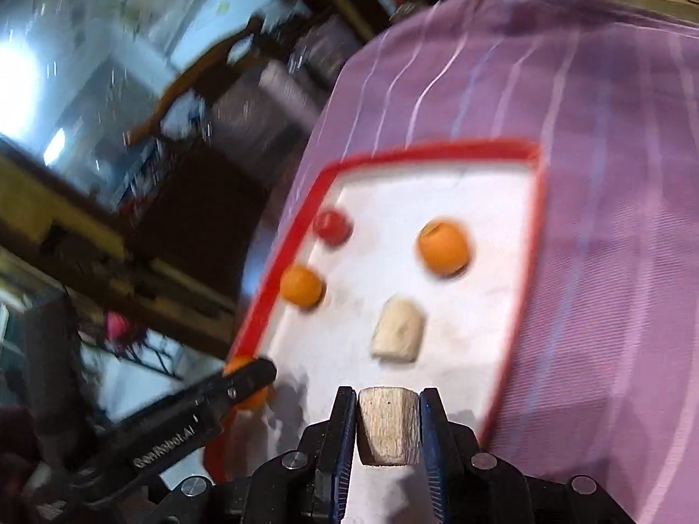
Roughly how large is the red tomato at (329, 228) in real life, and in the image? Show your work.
True span ≈ 2.8 cm
Opposite edges: (321, 239), (343, 212)
Span in the image = √((343 - 321)² + (239 - 212)²) = 35 px
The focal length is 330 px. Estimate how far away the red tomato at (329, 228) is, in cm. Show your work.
Distance = focal length × true span / span in the image = 330 × 2.8 / 35 = 26.4 cm
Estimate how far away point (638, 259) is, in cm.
14.4
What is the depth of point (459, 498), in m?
0.07
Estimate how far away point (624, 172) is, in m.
0.16
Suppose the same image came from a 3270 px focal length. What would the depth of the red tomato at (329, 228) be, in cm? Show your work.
Distance = focal length × true span / span in the image = 3270 × 2.8 / 35 = 261.6 cm
